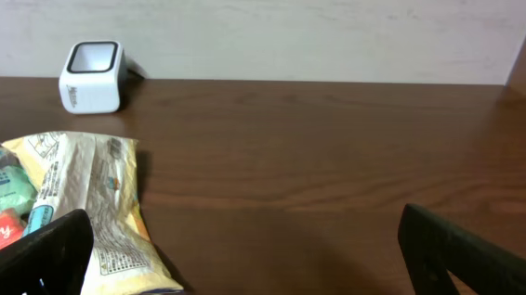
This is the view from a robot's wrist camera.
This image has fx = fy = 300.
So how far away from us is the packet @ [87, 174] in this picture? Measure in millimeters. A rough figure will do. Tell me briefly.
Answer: I'd say 267 mm.
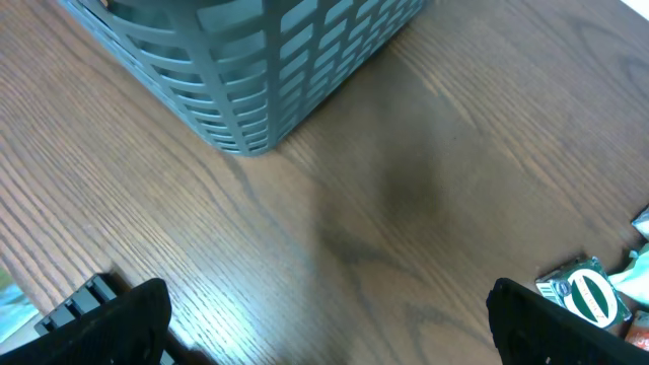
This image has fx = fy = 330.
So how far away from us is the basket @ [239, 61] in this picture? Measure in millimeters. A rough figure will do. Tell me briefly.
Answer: I'd say 168 mm.
